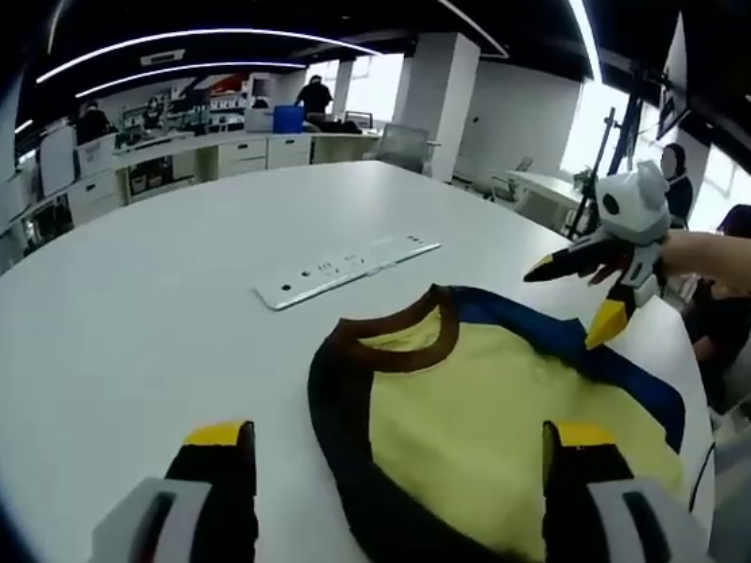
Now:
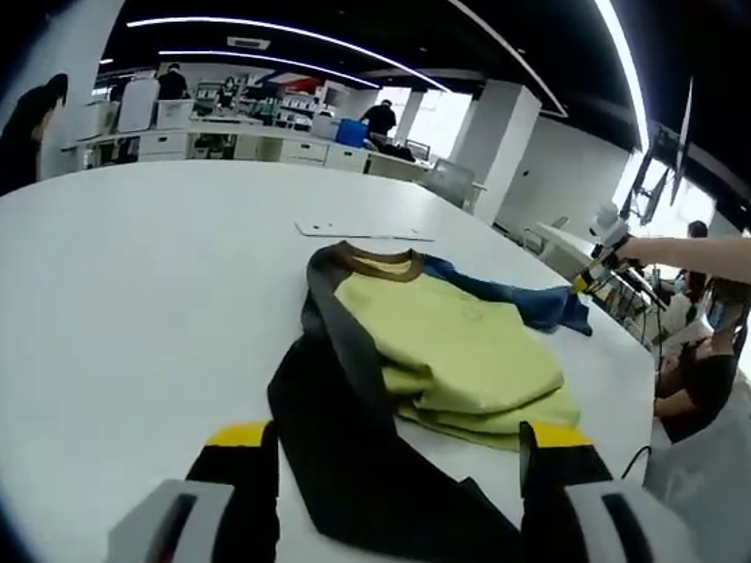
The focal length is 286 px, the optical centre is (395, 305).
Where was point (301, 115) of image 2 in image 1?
[233, 114]
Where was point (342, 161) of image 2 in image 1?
[285, 151]
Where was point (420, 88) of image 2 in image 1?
[349, 57]
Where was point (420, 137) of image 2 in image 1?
[358, 105]
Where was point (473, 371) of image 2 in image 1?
hidden
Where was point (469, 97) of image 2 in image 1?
[401, 56]
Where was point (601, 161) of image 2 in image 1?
[553, 95]
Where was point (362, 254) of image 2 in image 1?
[372, 328]
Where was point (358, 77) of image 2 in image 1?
[282, 61]
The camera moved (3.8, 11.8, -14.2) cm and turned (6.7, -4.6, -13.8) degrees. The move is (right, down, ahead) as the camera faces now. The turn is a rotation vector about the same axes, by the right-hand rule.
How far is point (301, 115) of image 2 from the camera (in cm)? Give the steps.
Same point in image 1: (233, 114)
Lens distortion: too large to triangulate
Depth ≈ 487.1 cm
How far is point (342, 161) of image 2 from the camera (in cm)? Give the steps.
Same point in image 1: (285, 151)
Lens distortion: too large to triangulate
Depth ≈ 220.1 cm
